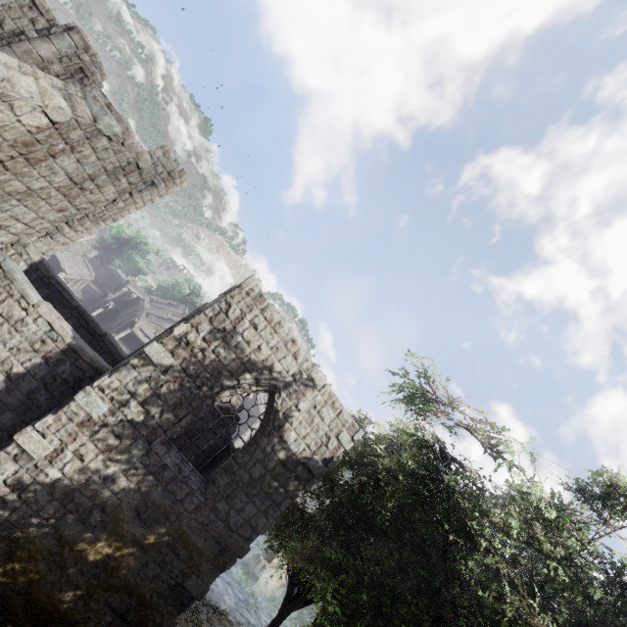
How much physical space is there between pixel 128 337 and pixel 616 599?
35.2 metres

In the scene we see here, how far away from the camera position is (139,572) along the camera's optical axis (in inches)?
301

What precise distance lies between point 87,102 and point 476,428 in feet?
38.9

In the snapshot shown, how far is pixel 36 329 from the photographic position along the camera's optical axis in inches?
312

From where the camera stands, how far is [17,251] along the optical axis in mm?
10281

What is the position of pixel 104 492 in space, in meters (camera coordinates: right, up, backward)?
(-4.92, -4.20, -7.37)

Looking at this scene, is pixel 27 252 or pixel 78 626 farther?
pixel 27 252

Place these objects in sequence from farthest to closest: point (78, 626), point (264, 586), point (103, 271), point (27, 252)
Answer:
point (103, 271), point (264, 586), point (27, 252), point (78, 626)

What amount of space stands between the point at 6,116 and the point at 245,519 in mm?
10713

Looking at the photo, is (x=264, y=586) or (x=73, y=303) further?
(x=264, y=586)

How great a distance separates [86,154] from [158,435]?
25.6ft

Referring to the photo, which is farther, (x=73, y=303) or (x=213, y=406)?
(x=73, y=303)

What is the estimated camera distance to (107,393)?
7406 millimetres

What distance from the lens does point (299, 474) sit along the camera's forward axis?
30.2ft

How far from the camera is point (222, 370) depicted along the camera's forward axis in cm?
841

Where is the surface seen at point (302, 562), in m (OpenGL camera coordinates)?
(-0.27, -6.03, -7.58)

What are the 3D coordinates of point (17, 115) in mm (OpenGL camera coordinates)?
(-5949, 3982, -6293)

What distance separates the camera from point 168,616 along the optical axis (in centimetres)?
788

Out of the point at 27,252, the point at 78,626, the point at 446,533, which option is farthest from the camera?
the point at 27,252

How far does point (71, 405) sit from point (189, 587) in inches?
218

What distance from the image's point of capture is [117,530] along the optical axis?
24.5 ft

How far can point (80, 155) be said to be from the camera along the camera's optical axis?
8484mm

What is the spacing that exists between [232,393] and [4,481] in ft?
16.3
